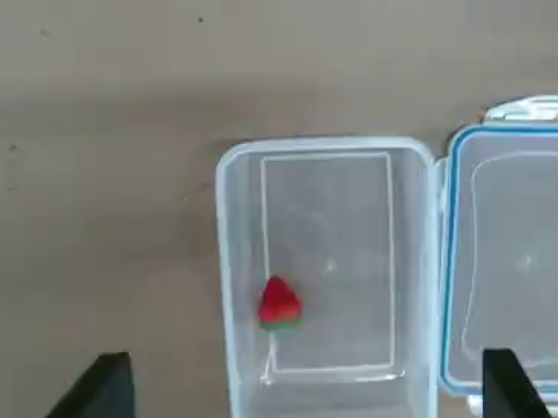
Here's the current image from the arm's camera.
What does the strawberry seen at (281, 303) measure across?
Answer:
About 2.9 centimeters
